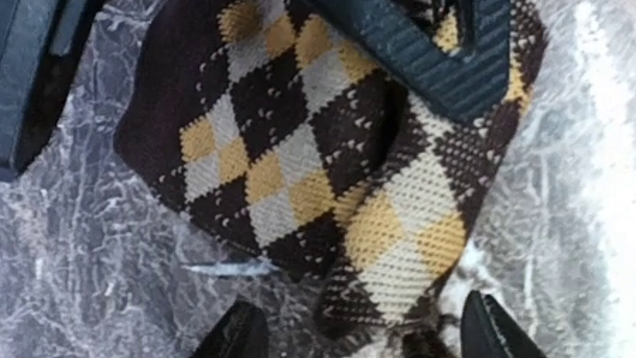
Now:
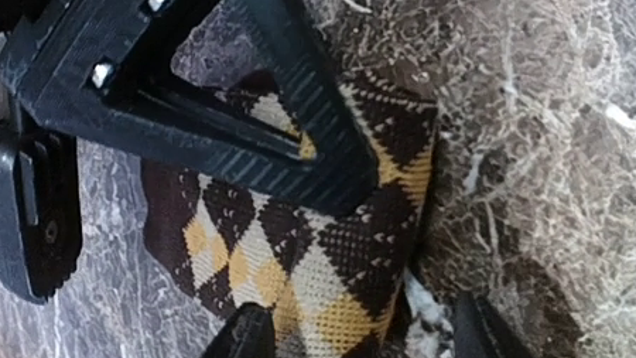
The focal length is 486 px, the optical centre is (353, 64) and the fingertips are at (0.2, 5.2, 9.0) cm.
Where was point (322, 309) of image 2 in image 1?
[427, 225]
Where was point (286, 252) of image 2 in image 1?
[338, 164]
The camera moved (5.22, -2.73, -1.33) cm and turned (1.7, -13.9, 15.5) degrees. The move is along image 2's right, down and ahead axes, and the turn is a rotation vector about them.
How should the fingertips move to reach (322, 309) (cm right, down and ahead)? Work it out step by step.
In image 1: (427, 225)
Lens distortion: large, but it has little effect on this depth
Without the rotation = (427, 225) rotated by (-1.7, 13.9, -15.5) degrees = (603, 210)
Shift in x = 603 − 322 = 281 px
Pixels from centre = 603 − 353 = 250 px
Depth = (focal length × move right − pixels from centre × move ahead) / shift = (486 × 5.22 − 250 × (-1.33)) / 281 = (2536.92 − (-332.5)) / 281 = 2869.42 / 281 = 10.2 cm
Right of the camera ≈ -0.7 cm
Down from the camera ≈ 5.6 cm
Offset = (right, down, depth) − fingertips = (-0.7, 5.6, 10.2) − (0.2, 5.2, 9.0) = (-0.9, 0.4, 1.2) cm
Is that point where the fingertips would close? maybe
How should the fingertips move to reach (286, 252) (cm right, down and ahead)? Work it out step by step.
In image 1: (338, 164)
Lens distortion: small
Without the rotation = (338, 164) rotated by (-1.7, 13.9, -15.5) degrees = (487, 166)
Shift in x = 487 − 286 = 201 px
Pixels from centre = 487 − 353 = 134 px
Depth = (focal length × move right − pixels from centre × move ahead) / shift = (486 × 5.22 − 134 × (-1.33)) / 201 = (2536.92 − (-178.22)) / 201 = 2715.14 / 201 = 13.5 cm
Right of the camera ≈ -2.0 cm
Down from the camera ≈ 5.5 cm
Offset = (right, down, depth) − fingertips = (-2.0, 5.5, 13.5) − (0.2, 5.2, 9.0) = (-2.2, 0.3, 4.5) cm
Is that point where the fingertips would close? no
